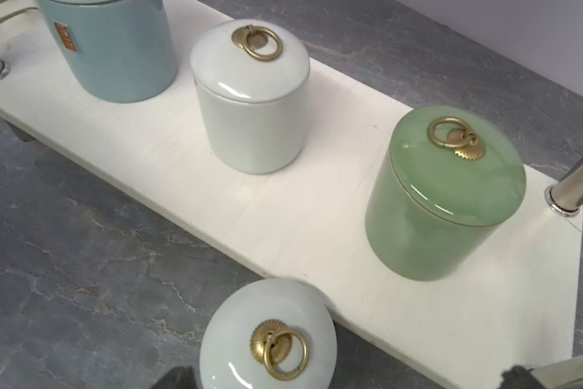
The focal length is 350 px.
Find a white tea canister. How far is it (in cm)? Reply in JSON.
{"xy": [269, 348], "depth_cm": 18.5}
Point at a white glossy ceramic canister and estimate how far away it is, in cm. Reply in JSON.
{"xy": [247, 59], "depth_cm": 21.4}
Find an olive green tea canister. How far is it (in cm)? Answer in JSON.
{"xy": [452, 182], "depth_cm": 18.6}
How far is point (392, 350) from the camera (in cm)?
22.8
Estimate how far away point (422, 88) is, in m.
0.47
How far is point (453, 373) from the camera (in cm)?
22.3
